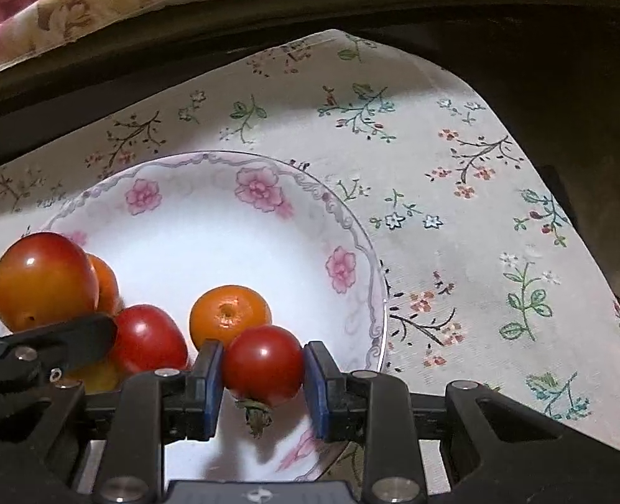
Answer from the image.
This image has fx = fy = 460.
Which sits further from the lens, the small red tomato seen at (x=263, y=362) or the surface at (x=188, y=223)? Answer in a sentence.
The farther one is the surface at (x=188, y=223).
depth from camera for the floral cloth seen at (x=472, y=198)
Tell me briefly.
About 8.9 inches from the camera.
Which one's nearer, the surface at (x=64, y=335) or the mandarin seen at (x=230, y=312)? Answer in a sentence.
The nearer one is the surface at (x=64, y=335).
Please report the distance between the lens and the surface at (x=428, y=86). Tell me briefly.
Approximately 10.9 inches.
